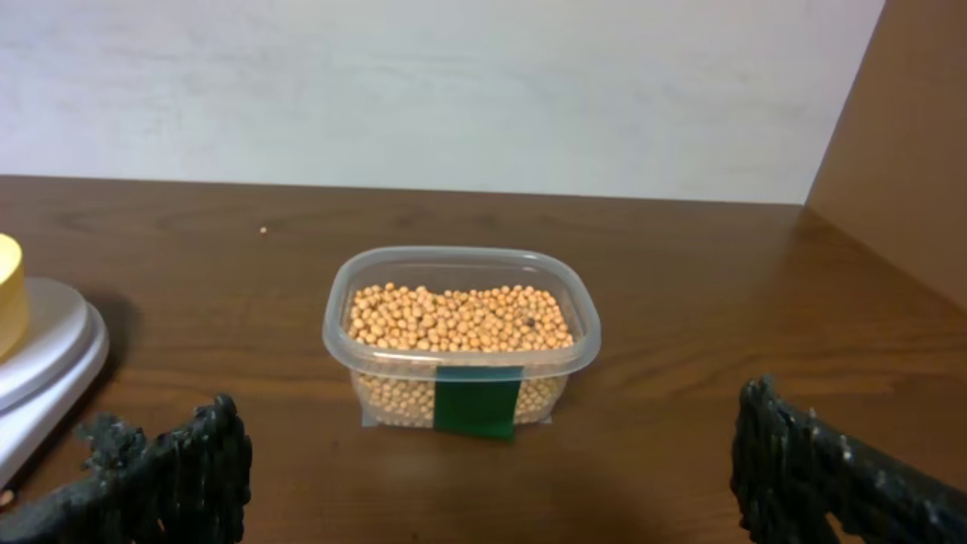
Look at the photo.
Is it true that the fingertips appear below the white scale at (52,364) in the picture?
Yes.
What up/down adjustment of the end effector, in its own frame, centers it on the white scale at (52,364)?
Move the gripper 9.1 centimeters down.
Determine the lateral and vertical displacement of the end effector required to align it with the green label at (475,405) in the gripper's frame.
Move 0.3 centimeters left and 11.0 centimeters down.
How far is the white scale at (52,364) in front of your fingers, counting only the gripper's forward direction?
Around 15.2 centimeters to go.
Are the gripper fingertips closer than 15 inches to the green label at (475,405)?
yes
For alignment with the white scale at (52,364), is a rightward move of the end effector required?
no
